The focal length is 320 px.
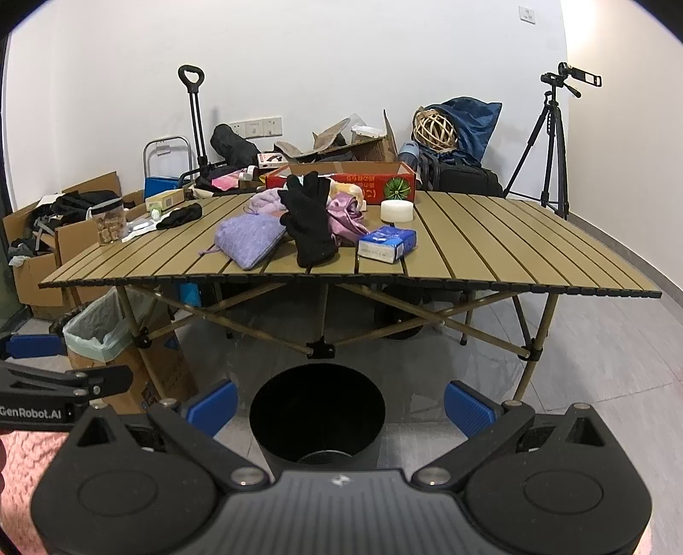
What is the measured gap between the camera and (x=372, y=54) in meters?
1.048

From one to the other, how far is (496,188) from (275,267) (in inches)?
36.35

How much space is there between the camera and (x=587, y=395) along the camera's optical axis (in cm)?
75.6

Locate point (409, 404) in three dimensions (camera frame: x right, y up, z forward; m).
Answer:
(0.181, -0.262, 0.823)

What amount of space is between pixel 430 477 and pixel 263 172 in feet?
3.615

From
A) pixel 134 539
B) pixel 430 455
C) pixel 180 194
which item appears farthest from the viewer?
pixel 180 194

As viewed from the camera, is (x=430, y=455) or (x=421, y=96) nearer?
(x=430, y=455)

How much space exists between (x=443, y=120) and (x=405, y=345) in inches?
34.80

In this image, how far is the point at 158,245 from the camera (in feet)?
1.719

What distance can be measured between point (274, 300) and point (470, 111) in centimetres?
113.1

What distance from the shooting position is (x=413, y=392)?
2.825 ft

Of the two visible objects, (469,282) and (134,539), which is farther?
(469,282)

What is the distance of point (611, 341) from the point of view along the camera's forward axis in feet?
3.124

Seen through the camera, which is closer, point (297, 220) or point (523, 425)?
point (523, 425)

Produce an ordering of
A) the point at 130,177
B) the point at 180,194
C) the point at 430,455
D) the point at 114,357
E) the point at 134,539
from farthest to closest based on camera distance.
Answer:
1. the point at 130,177
2. the point at 180,194
3. the point at 430,455
4. the point at 114,357
5. the point at 134,539

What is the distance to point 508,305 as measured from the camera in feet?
4.015

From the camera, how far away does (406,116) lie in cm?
119.3

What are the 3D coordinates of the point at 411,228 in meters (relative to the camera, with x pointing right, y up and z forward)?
(0.119, 0.138, 0.530)

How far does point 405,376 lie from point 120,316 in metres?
0.850

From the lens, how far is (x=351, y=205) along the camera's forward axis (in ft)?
1.577

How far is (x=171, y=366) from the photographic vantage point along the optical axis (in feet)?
2.420

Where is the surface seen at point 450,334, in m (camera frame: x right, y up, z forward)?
(0.381, -0.094, 1.074)

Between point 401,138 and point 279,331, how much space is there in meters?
0.976
